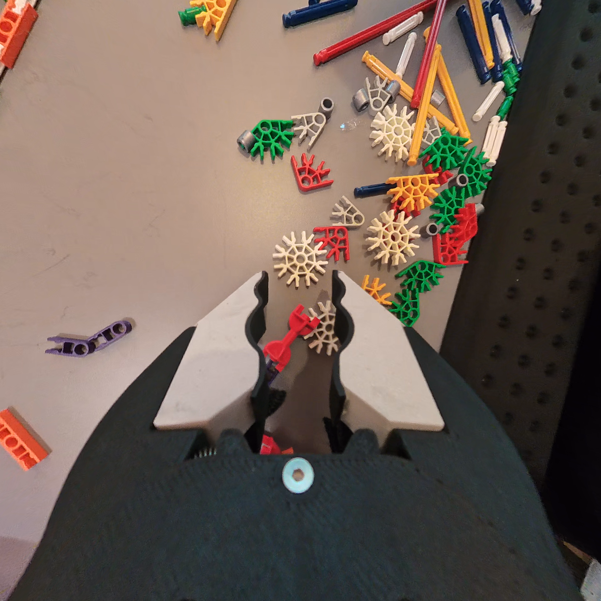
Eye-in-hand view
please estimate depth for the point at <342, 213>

I'd estimate 0.175 m.

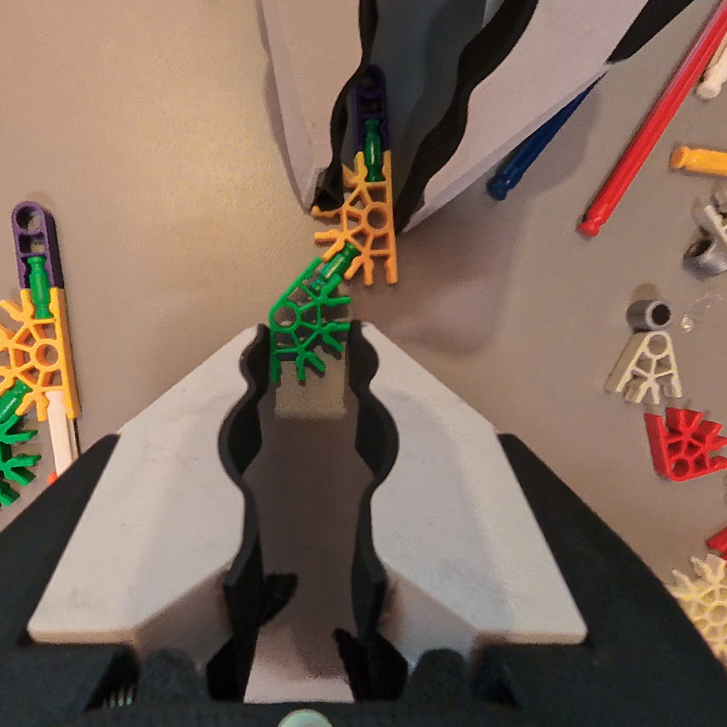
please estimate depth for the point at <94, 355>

I'd estimate 0.148 m.

